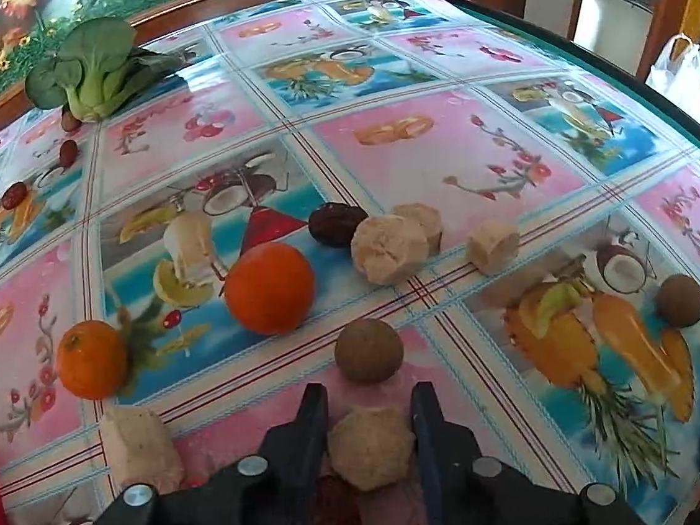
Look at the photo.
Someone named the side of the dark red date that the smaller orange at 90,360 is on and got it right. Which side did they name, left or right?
left
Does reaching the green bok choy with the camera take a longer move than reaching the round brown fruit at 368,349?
yes
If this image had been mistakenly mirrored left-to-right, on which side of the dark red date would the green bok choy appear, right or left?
right
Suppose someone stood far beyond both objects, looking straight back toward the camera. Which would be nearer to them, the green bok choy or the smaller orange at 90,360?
the green bok choy
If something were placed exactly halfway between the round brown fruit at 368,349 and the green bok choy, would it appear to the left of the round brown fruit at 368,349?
yes
